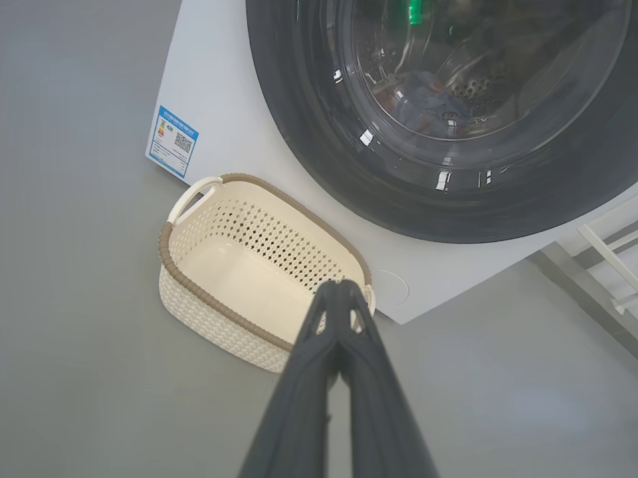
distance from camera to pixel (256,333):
14.7 in
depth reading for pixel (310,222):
21.0 in
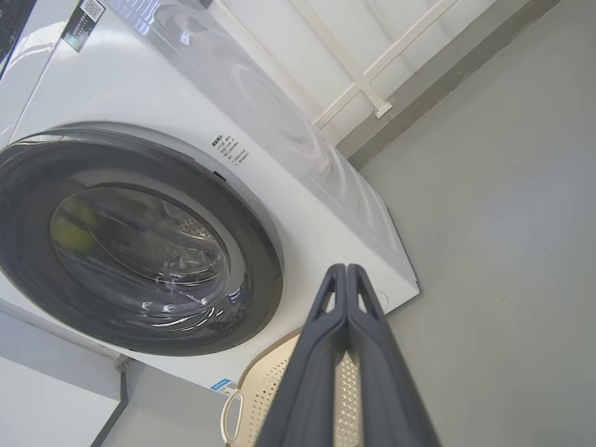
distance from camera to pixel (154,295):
25.2 in
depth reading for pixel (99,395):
60.6 in
